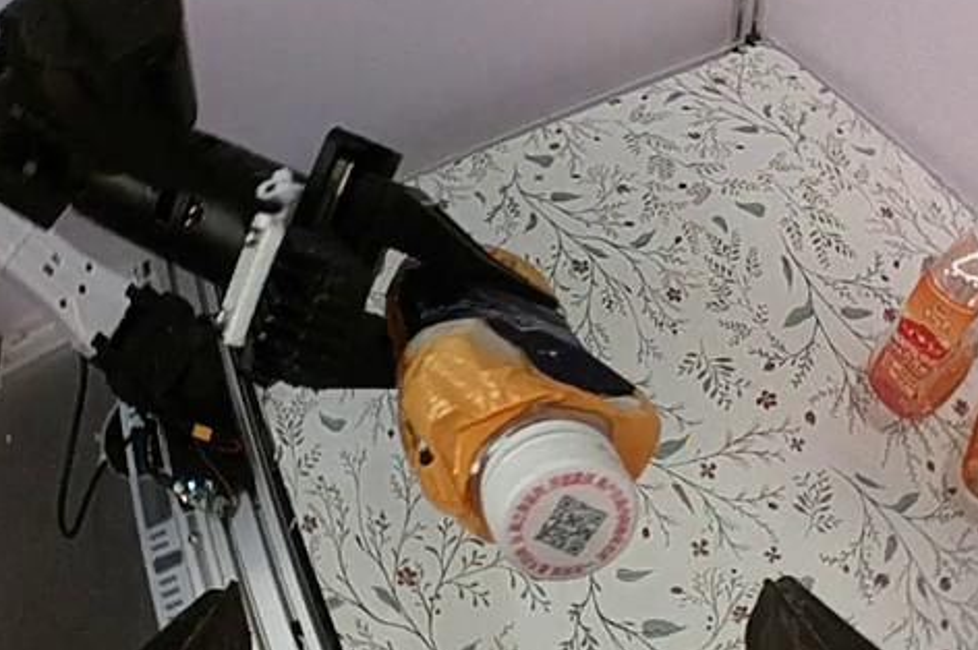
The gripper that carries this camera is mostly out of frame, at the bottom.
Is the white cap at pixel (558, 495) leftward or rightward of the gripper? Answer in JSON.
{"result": "right"}
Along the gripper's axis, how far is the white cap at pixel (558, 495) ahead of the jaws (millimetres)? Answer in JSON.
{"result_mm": 35}
